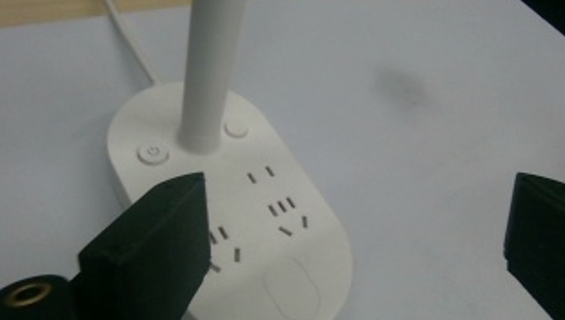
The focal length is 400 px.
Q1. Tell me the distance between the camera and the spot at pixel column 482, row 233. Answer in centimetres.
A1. 29.6 cm.

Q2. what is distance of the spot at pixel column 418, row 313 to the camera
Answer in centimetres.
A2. 24.5 cm.

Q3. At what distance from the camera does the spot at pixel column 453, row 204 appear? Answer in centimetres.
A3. 30.7 cm.

